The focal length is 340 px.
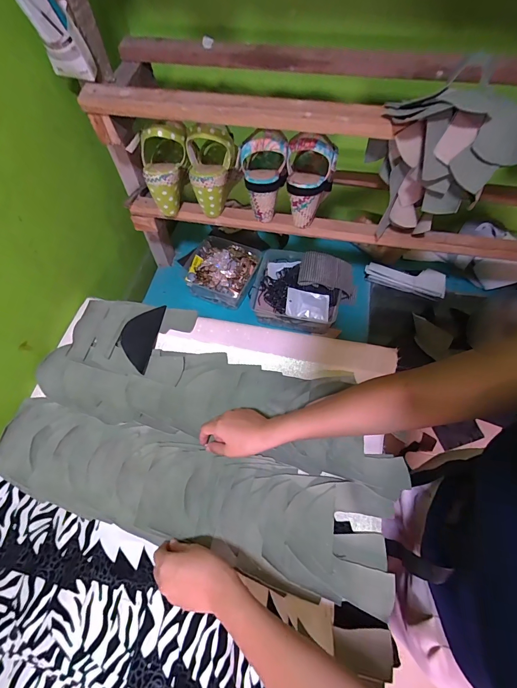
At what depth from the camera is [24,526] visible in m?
0.495

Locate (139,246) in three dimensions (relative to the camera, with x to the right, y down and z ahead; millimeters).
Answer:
(-305, -252, 869)

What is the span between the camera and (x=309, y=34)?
63.8 centimetres

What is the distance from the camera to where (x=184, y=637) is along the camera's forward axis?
43.1 centimetres

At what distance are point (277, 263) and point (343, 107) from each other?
41.3cm

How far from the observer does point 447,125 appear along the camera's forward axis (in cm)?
42.6

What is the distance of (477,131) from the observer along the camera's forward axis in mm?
431

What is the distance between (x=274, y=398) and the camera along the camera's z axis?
58.7 cm

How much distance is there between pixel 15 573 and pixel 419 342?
839mm

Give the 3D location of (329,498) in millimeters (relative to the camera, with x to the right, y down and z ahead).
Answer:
(107, 232, 506)

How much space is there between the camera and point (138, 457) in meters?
0.536

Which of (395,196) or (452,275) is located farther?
(452,275)

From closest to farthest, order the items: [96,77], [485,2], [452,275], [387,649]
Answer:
[387,649]
[96,77]
[485,2]
[452,275]

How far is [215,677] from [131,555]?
178mm

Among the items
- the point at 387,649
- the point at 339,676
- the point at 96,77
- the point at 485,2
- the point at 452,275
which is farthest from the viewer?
the point at 452,275

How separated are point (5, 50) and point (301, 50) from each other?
0.425 metres

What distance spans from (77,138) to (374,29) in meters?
0.575

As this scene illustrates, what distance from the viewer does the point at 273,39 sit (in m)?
0.676

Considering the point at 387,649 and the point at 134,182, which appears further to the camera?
the point at 134,182

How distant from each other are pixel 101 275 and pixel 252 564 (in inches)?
24.74

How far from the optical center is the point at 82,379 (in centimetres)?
60.4

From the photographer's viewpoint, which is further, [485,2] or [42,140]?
[485,2]

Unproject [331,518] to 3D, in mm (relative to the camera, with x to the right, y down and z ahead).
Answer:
(108, 257, 496)
